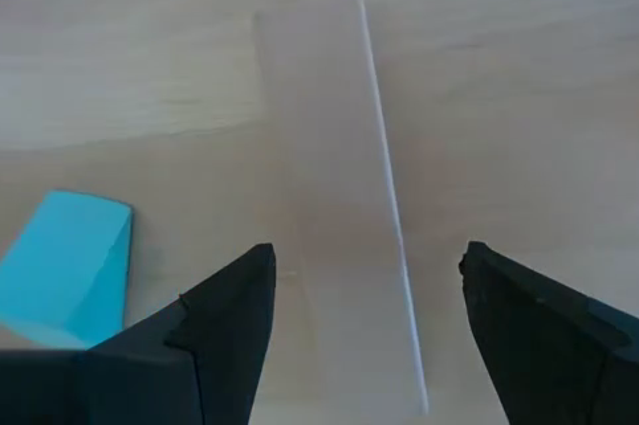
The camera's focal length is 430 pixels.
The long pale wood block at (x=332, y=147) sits 39 millimetres from the gripper's fingertips.
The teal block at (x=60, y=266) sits 95 millimetres from the gripper's fingertips.
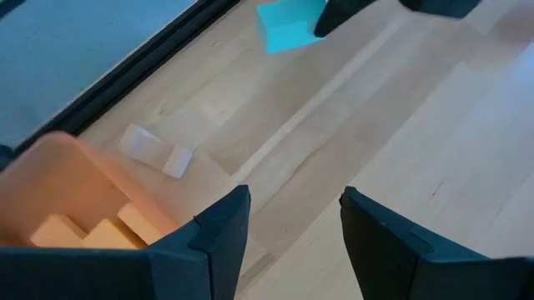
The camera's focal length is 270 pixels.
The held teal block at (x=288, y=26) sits 183 millimetres from the gripper's fingertips.
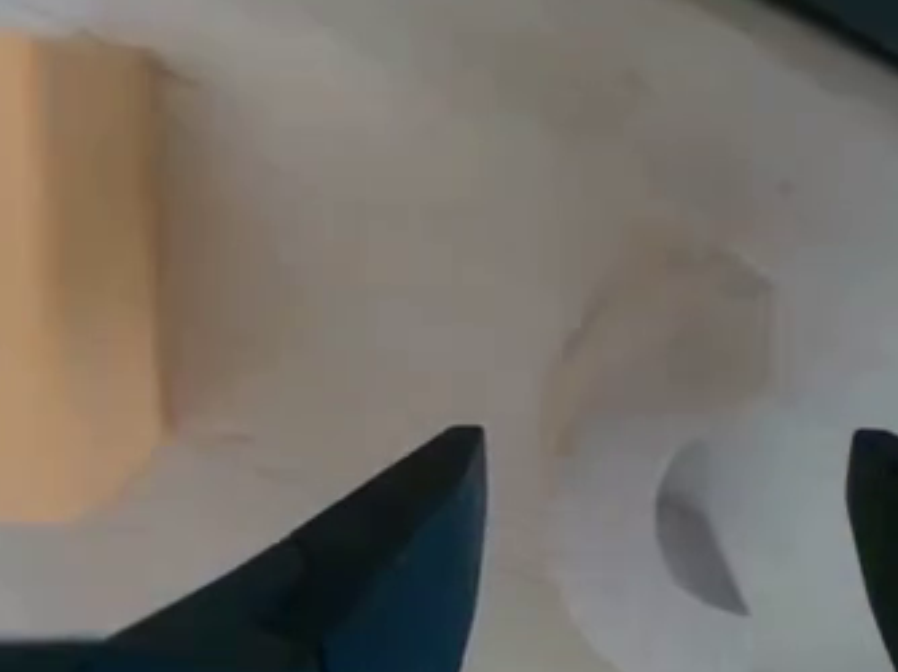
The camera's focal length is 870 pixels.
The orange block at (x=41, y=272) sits 77 millimetres from the gripper's fingertips.
